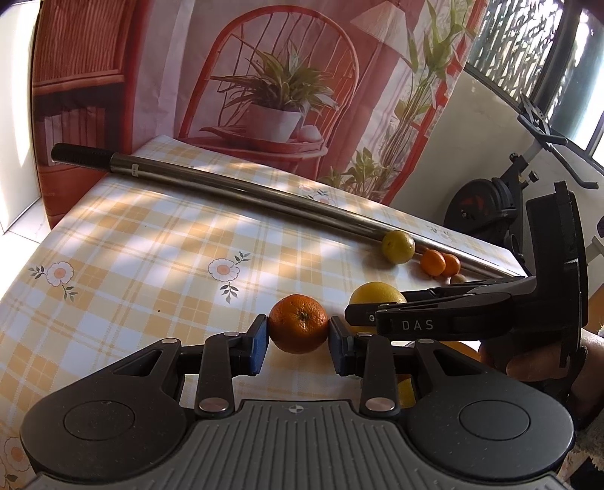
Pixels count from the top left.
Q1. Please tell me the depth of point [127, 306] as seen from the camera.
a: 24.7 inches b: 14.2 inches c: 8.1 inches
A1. c

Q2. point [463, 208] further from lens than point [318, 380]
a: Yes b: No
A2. a

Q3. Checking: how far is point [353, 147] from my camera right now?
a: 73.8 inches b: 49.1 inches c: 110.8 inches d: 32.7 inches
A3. d

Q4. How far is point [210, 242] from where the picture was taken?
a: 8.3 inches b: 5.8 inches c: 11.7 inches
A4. c

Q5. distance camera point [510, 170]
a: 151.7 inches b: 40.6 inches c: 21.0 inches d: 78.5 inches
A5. b

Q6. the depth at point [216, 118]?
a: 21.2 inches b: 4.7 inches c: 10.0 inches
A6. a

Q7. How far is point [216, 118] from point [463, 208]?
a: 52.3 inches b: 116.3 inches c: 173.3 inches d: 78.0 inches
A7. a

